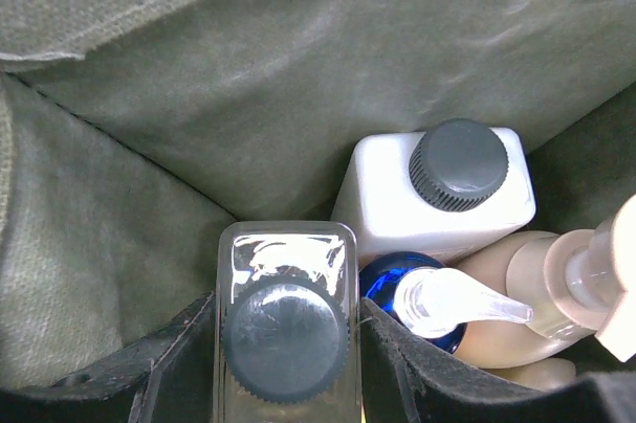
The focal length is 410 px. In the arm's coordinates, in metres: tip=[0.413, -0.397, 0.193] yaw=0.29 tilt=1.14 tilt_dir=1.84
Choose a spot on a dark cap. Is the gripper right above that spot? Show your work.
Dark cap: at (458, 168)
Where the gripper would land: (288, 306)
Offset right in the image ≈ 0.064 m
Offset up in the image ≈ 0.052 m
Image right, in the arm's axes = (cos(yaw), sin(yaw)) = (cos(0.29), sin(0.29)) = (0.958, 0.286)
Image up, in the arm's axes = (-sin(yaw), cos(yaw)) = (-0.286, 0.958)
Move = offset right × image right + offset up × image up = 0.064 × (0.958, 0.286) + 0.052 × (-0.286, 0.958) = (0.046, 0.068) m
Target = tip + move = (0.413, -0.397) + (0.046, 0.068) = (0.459, -0.329) m
Length of the move = √(0.046² + 0.068²) = 0.082 m
Lined up (within 0.02 m)? 0.082 ≥ 0.02, so no
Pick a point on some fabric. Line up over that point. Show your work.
Fabric: at (250, 98)
Where the gripper would land: (288, 306)
Offset right in the image ≈ -0.014 m
Offset up in the image ≈ 0.059 m
Image right, in the arm's axes = (cos(yaw), sin(yaw)) = (cos(0.29), sin(0.29)) = (0.958, 0.286)
Image up, in the arm's axes = (-sin(yaw), cos(yaw)) = (-0.286, 0.958)
Move = offset right × image right + offset up × image up = -0.014 × (0.958, 0.286) + 0.059 × (-0.286, 0.958) = (-0.030, 0.053) m
Target = tip + move = (0.413, -0.397) + (-0.030, 0.053) = (0.383, -0.344) m
Length of the move = √((-0.030)² + 0.053²) = 0.061 m
Lined up already (within 0.02 m)? 0.061 ≥ 0.02, so no
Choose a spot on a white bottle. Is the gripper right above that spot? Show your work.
White bottle: at (441, 193)
Where the gripper would land: (288, 306)
Offset right in the image ≈ 0.058 m
Offset up in the image ≈ 0.043 m
Image right, in the arm's axes = (cos(yaw), sin(yaw)) = (cos(0.29), sin(0.29)) = (0.958, 0.286)
Image up, in the arm's axes = (-sin(yaw), cos(yaw)) = (-0.286, 0.958)
Move = offset right × image right + offset up × image up = 0.058 × (0.958, 0.286) + 0.043 × (-0.286, 0.958) = (0.043, 0.058) m
Target = tip + move = (0.413, -0.397) + (0.043, 0.058) = (0.456, -0.339) m
Length of the move = √(0.043² + 0.058²) = 0.072 m
Lined up (within 0.02 m)? 0.072 ≥ 0.02, so no
